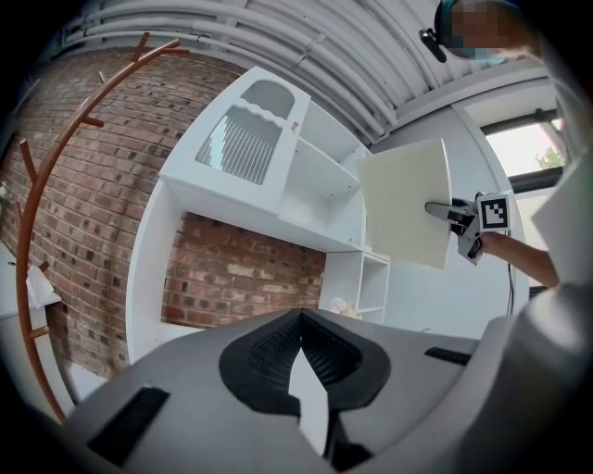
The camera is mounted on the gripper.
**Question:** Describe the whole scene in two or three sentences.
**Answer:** A white cabinet with a ribbed-glass door and open shelves stands in front of a red-brick wall, with a reddish-brown coat stand to its left. On the right, a person holds a pale cream sheet or panel with a gripper that carries a black-and-white square marker, near a window. A gripper with dark fingers fills the bottom of the view, and a white corrugated ceiling with pipes is overhead.

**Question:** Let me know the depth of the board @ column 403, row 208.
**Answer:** ~30.8 cm

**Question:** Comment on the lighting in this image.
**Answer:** The room is lit brightly enough to see clearly, with the window at the right looking very bright.

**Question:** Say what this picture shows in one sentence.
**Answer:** A fisheye view past a dark gripper shows a white cabinet against a brick wall, with a person at the right using another hand-held gripper to hold a pale yellow panel.

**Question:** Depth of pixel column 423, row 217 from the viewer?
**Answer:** ~27.4 cm

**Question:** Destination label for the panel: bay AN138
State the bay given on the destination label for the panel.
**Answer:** The panel's destination is bay AN138.

